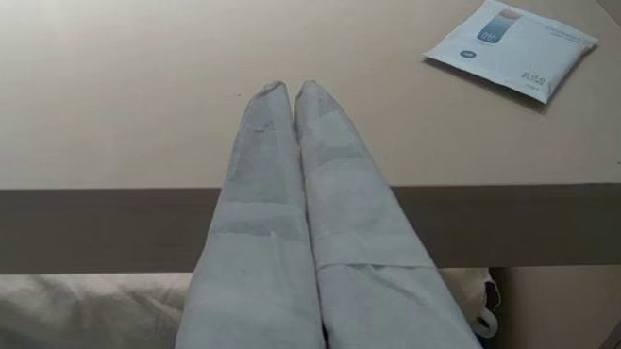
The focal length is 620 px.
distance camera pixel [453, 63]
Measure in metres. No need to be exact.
0.49 meters
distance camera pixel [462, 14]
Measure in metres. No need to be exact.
0.55 meters
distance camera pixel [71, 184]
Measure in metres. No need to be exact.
0.37 meters
